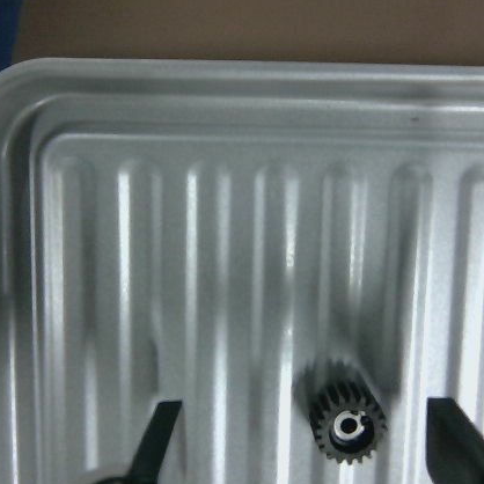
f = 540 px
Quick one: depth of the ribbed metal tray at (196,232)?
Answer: 16.0 cm.
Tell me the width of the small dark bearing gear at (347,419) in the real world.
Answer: 2.1 cm.
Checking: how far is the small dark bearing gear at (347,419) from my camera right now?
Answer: 15.8 cm.
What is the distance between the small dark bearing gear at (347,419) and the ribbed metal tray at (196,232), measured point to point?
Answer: 7.2 cm.
